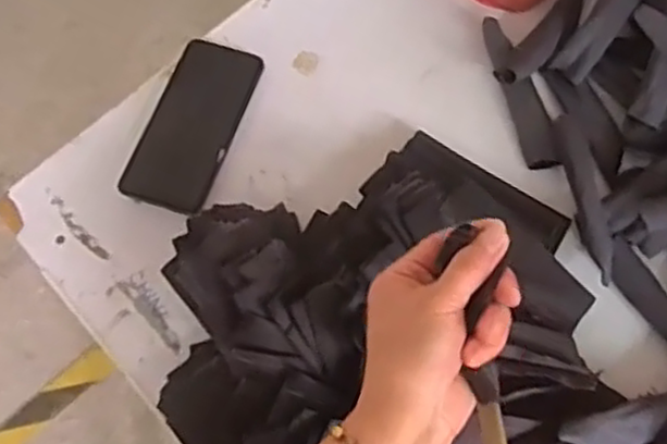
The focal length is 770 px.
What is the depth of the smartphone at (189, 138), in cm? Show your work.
Edges: (225, 45), (155, 206)
Actual span parallel to the image plane ≈ 16.3 cm
Apparent span = √((225 − 155)² + (206 − 45)²) = 176 px
Distance = focal length × actual span / apparent span = 770 × 16.3 / 176 = 71.3 cm
